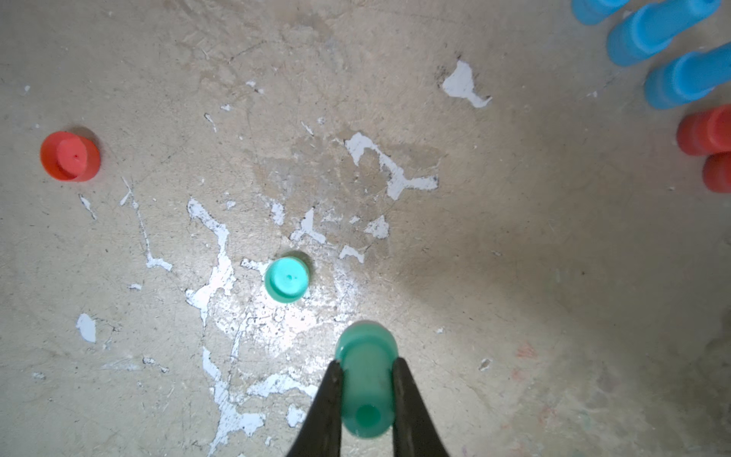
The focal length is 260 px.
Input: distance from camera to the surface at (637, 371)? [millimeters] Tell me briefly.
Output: About 176 millimeters.
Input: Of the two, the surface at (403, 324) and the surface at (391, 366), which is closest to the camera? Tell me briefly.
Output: The surface at (391, 366), by the look of it.
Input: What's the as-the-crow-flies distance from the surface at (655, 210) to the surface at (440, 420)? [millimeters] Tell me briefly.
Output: I get 193 millimeters.
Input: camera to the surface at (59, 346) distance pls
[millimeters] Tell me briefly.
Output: Around 161 millimeters.
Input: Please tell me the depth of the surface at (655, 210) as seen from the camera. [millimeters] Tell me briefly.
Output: The camera is 169 millimeters from the surface at (655, 210).
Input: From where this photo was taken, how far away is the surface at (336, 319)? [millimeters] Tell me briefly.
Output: Maybe 166 millimeters.
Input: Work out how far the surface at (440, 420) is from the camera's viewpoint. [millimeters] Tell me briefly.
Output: Estimated at 173 millimeters.
